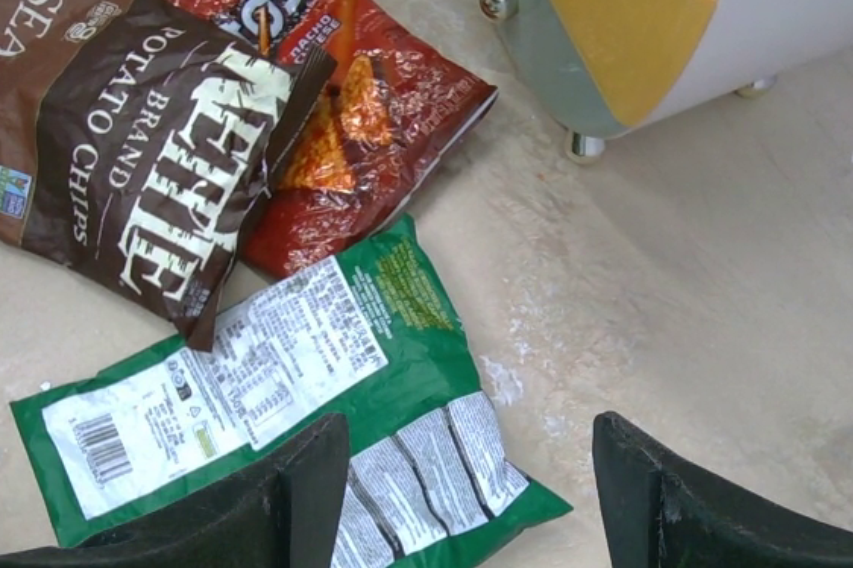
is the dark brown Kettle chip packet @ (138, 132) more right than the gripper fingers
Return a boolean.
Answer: false
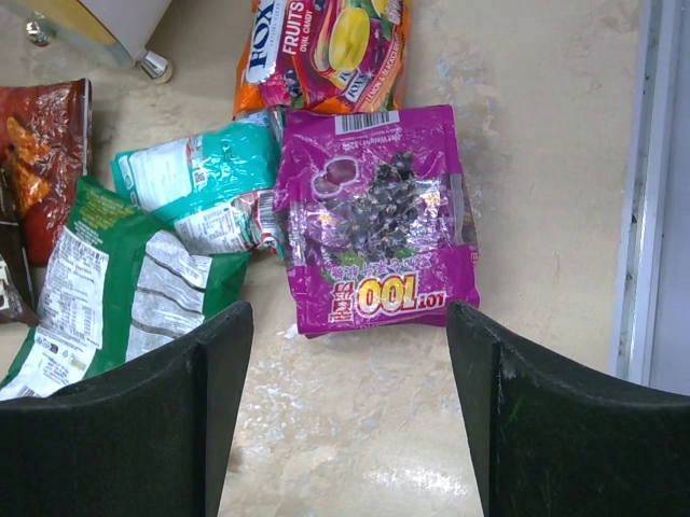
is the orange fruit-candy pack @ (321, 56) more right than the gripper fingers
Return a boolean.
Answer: false
